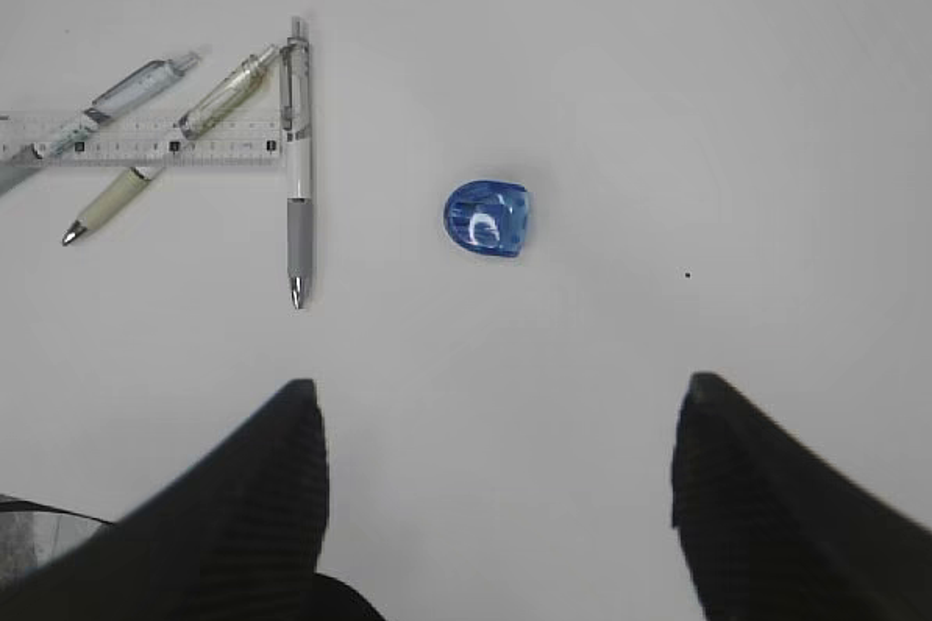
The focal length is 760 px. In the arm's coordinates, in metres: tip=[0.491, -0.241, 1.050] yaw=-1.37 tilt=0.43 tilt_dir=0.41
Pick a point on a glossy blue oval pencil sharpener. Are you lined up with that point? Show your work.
Glossy blue oval pencil sharpener: at (487, 212)
Where the gripper would land: (534, 281)
Offset right in the image ≈ -0.023 m
Offset up in the image ≈ 0.034 m
Image right, in the arm's axes = (cos(yaw), sin(yaw)) = (cos(-1.37), sin(-1.37)) = (0.199, -0.980)
Image up, in the arm's axes = (-sin(yaw), cos(yaw)) = (0.980, 0.199)
Move = offset right × image right + offset up × image up = -0.023 × (0.199, -0.980) + 0.034 × (0.980, 0.199) = (0.029, 0.029) m
Goal = tip + move = (0.491, -0.241) + (0.029, 0.029) = (0.520, -0.212) m
Distance to move = √(0.029² + 0.029²) = 0.041 m
Lined up (within 0.02 m)? 0.041 ≥ 0.02, so no
